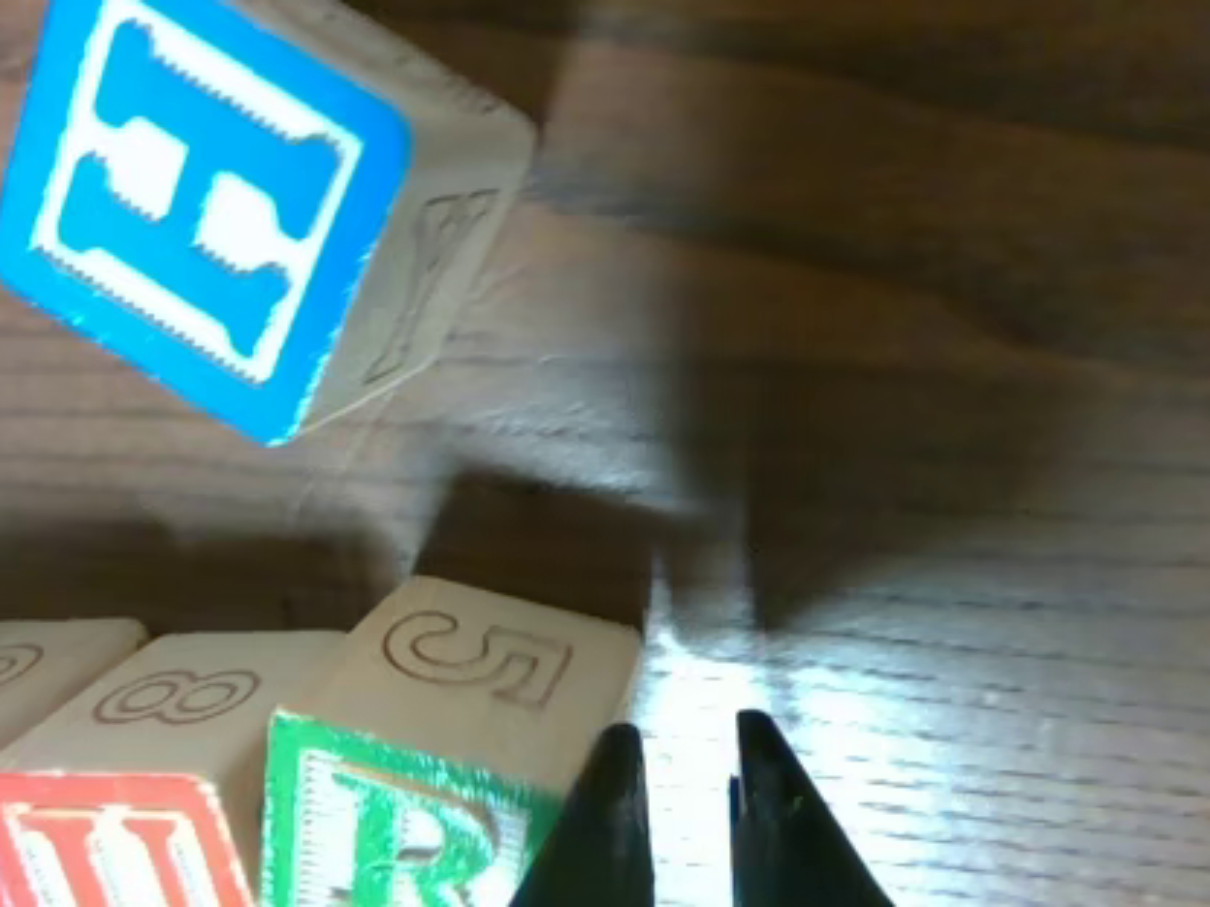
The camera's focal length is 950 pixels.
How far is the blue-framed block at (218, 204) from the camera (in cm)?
7.4
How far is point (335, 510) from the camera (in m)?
0.115
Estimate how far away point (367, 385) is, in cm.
8.7
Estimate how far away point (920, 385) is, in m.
0.097
